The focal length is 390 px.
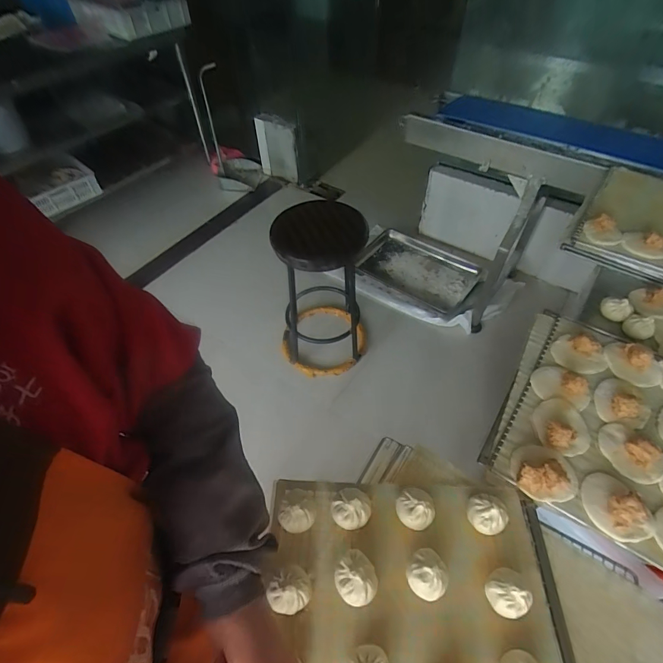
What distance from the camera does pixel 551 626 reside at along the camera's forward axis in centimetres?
49.8

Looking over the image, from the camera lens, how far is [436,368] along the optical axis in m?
1.76

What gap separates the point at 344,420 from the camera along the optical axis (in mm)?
1794

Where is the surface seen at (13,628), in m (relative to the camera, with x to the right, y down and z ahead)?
(-0.139, 0.130, 0.170)

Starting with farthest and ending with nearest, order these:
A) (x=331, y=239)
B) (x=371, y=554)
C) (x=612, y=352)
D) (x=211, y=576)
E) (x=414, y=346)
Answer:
(x=414, y=346) > (x=331, y=239) > (x=612, y=352) > (x=371, y=554) > (x=211, y=576)

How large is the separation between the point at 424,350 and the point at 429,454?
1.18 metres

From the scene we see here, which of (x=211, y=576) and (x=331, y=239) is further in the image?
(x=331, y=239)

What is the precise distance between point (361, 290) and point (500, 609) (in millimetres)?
1617

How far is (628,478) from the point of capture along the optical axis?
61.3 cm

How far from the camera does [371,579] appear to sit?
1.643 ft

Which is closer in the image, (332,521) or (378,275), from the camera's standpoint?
(332,521)

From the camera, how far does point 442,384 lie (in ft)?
5.61

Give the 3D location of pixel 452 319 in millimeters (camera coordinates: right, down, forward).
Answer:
(557, -56, 1790)

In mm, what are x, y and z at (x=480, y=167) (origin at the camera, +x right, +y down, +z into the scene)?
(515, -567, 1346)

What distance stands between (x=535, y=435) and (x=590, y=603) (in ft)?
0.75

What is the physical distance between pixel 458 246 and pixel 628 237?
1233 mm

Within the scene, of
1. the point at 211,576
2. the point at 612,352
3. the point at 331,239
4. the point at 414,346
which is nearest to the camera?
the point at 211,576

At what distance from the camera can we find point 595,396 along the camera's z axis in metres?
0.69

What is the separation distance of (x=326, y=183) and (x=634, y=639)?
2.72 metres

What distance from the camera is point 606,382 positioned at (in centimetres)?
70.7

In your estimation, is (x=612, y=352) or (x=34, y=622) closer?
(x=34, y=622)

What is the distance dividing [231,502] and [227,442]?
0.06 m

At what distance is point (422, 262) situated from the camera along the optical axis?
2036mm
